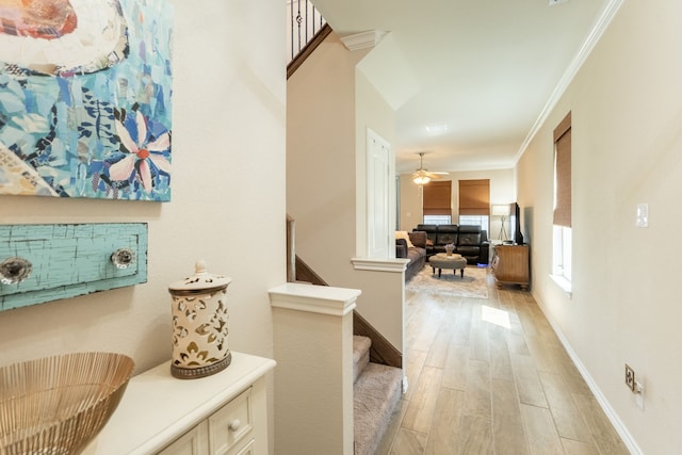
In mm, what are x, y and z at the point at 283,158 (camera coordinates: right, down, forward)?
(-276, -335, 1473)

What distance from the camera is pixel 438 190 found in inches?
380

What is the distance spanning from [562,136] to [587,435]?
112 inches

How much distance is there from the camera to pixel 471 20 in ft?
7.53

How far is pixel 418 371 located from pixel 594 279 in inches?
61.9

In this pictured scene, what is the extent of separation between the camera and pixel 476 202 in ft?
30.2

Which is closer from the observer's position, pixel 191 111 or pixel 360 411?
pixel 191 111

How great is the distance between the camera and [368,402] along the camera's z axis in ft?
6.50

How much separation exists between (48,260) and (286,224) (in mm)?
1008

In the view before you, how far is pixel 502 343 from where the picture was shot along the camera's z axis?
10.6ft

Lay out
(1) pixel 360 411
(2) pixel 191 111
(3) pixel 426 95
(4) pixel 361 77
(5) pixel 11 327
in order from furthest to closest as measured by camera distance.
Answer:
(3) pixel 426 95 → (4) pixel 361 77 → (1) pixel 360 411 → (2) pixel 191 111 → (5) pixel 11 327

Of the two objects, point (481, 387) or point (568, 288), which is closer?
point (481, 387)

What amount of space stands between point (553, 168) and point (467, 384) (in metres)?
2.93

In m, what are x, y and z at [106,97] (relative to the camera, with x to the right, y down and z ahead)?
(-0.59, -0.33, 0.76)

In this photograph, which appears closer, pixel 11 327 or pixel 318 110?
pixel 11 327

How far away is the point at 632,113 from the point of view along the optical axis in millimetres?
1729

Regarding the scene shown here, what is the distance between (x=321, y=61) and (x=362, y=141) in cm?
80

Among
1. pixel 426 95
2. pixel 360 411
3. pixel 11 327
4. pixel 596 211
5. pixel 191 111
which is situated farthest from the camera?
pixel 426 95

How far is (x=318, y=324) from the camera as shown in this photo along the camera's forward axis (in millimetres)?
1321

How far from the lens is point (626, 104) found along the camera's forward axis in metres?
1.81

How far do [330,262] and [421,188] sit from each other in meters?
7.84

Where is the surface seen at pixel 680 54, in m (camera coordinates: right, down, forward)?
(1.47, -0.75, 1.32)

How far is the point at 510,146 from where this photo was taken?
6383mm
